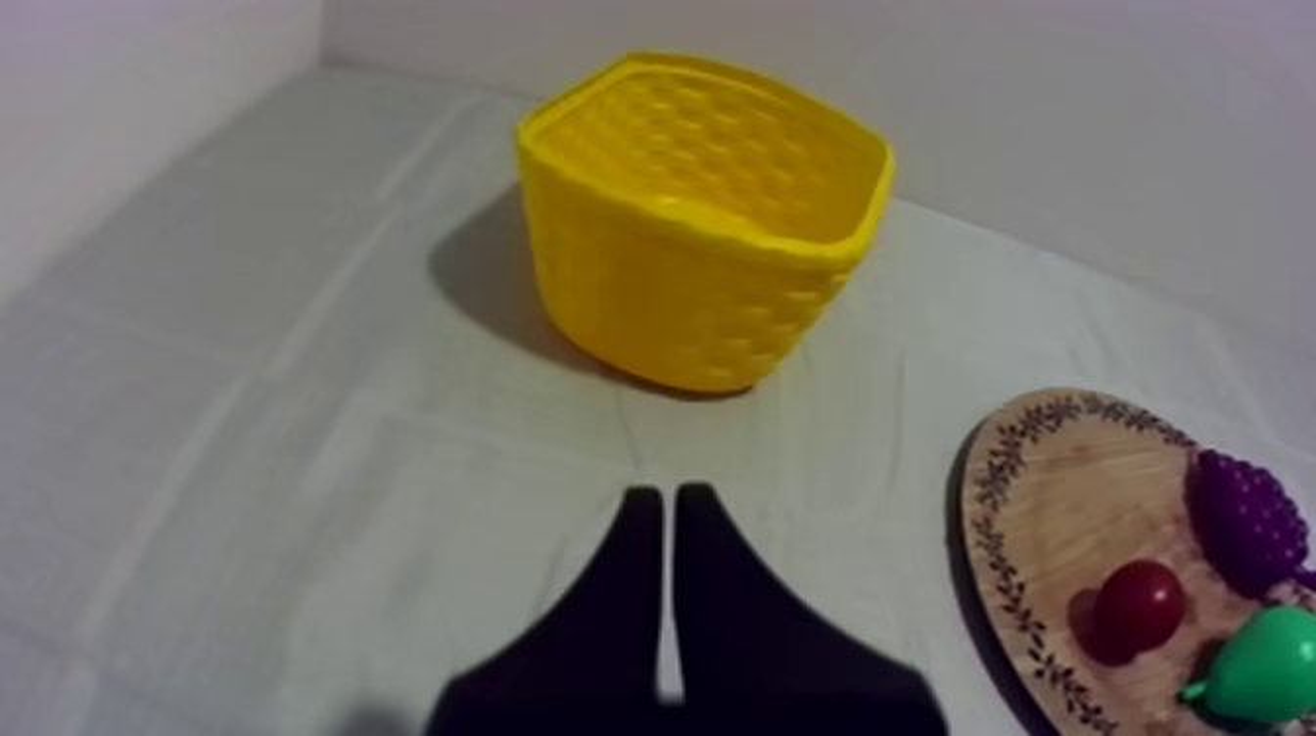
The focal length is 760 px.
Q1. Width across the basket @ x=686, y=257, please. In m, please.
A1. 0.184m

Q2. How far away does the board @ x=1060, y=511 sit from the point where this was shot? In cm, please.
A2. 40.7cm

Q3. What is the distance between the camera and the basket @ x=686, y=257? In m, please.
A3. 0.355m

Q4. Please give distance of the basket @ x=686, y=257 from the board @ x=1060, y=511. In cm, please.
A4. 27.3cm

